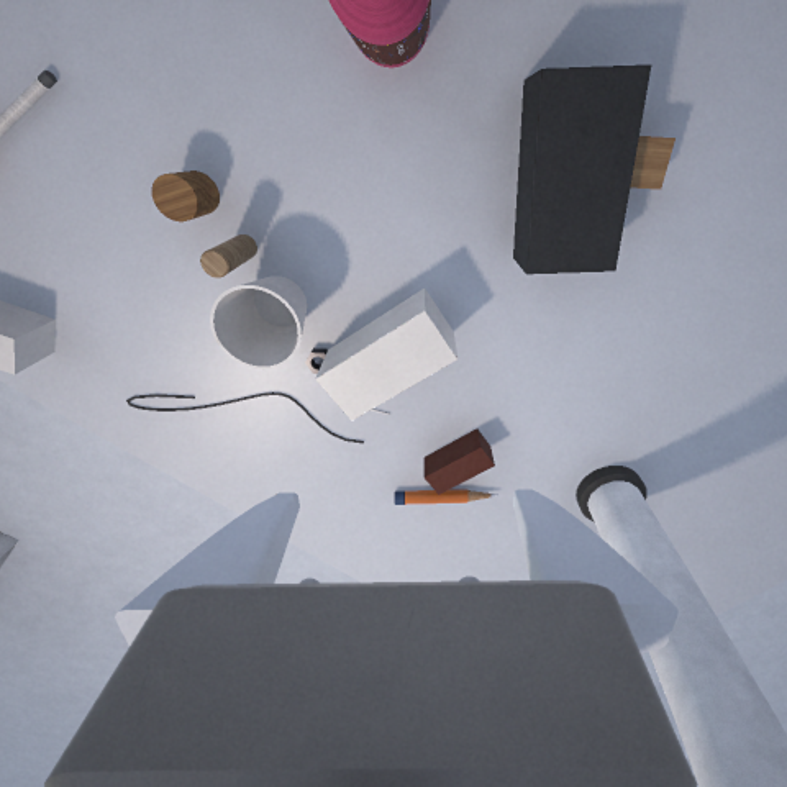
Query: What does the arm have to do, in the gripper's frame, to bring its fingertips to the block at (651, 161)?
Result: 7.8 in to the right, 4.2 in up and 12.1 in forward
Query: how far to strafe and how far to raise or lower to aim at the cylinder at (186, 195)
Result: 7.9 in to the left and 3.1 in up
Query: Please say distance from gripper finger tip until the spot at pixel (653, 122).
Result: 16.8 in
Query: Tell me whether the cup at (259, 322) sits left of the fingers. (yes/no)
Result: yes
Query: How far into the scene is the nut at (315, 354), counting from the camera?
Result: 19.3 in
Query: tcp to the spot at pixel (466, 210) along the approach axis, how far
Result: 13.7 in
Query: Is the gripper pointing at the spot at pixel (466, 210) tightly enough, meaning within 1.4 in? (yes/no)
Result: no
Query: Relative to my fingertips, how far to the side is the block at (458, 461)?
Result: 1.7 in to the right
